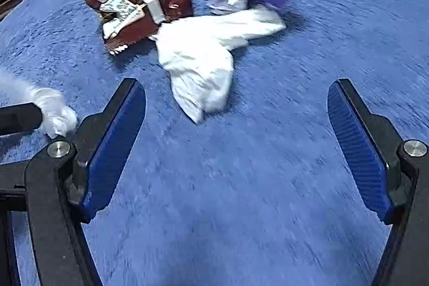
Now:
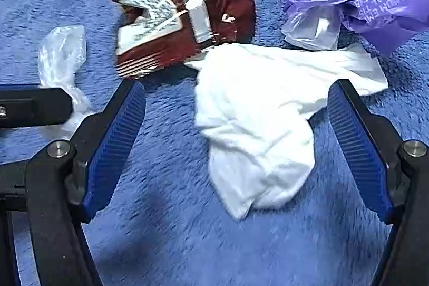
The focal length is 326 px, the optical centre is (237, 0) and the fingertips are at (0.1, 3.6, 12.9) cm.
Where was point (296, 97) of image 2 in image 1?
[218, 37]
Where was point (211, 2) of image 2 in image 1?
out of view
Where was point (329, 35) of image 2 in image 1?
[240, 2]
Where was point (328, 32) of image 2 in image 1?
[239, 1]
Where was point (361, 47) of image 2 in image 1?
[263, 6]
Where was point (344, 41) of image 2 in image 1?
[251, 4]
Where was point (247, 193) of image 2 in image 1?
[196, 97]
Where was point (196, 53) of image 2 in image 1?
[155, 30]
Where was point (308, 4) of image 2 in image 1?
out of view
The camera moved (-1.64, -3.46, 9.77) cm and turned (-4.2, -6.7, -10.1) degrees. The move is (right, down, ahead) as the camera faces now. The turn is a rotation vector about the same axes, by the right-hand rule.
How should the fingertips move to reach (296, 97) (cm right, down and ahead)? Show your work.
Match in image 1: (218, 37)
Lens distortion: small
Without the rotation = (218, 37) rotated by (4.2, 6.7, 10.1) degrees = (252, 12)
Parallax in y = 12 - 97 = -85 px
Pixels from centre = 12 - 0 = 12 px
Depth = (focal length × move down - pixels from centre × move ahead) / parallax = (326 × (-3.46) - 12 × 9.77) / (-85) = (-1127.96 - 117.24) / (-85) = -1245.2 / (-85) = 14.6 cm
Right of the camera ≈ 2.8 cm
Down from the camera ≈ 4.6 cm
From the fingertips = (right, down, depth) - fingertips = (2.8, 4.6, 14.6) - (0.1, 3.6, 12.9) = (2.7, 1.0, 1.7) cm
Between the fingers? maybe
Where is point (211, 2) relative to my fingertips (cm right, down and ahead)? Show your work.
Match in image 1: out of view, so can't triangulate
Depth ≈ 19.5 cm
Right of the camera = (x - centre x) × depth / focal length = (211 - 237) × 19.5 / 326 = -1.6 cm
Down from the camera = (y - centre y) × depth / focal length = (2 - 0) × 19.5 / 326 = 0.1 cm
From the fingertips = (right, down, depth) - fingertips = (-1.6, 0.1, 19.5) - (0.1, 3.6, 12.9) = (-1.7, -3.5, 6.6) cm
Between the fingers? no
